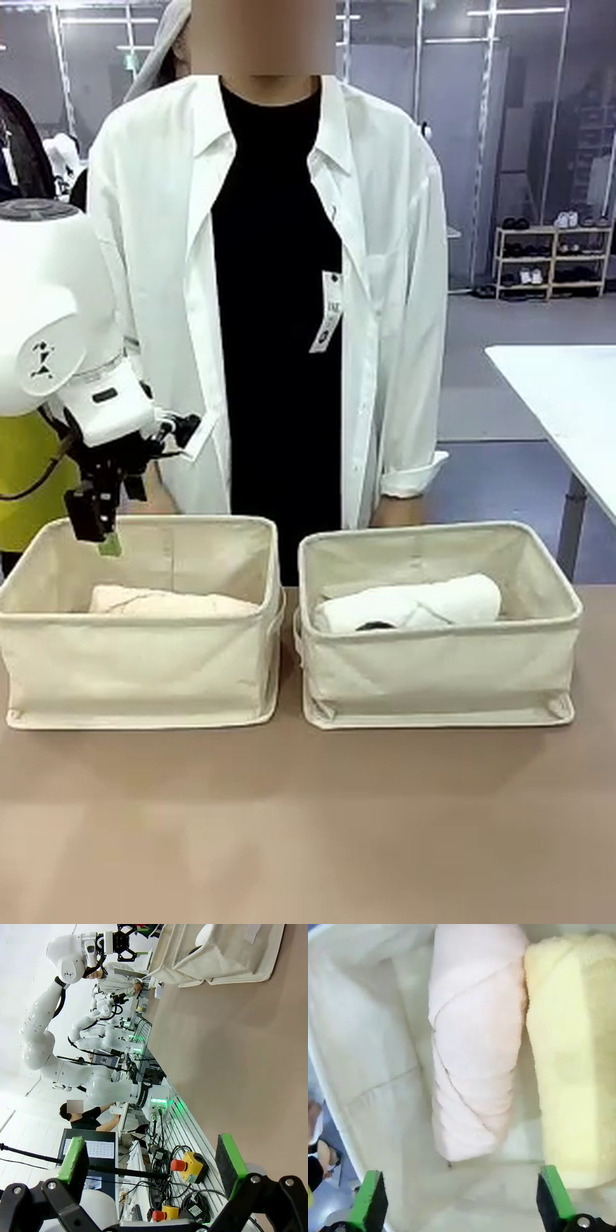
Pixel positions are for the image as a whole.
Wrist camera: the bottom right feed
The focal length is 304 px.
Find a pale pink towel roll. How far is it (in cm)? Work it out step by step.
Position in the image: (470, 1031)
Opposite edges: (434, 1037), (521, 1040)
Size in the image = √((521 - 434)² + (1040 - 1037)²) = 87 px
True size ≈ 7.0 cm
Distance from the camera = focal length · true size / size in the image = 304 · 7.0 / 87 = 24.5 cm
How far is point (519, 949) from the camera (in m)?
0.201
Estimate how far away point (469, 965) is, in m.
0.207
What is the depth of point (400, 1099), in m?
0.294
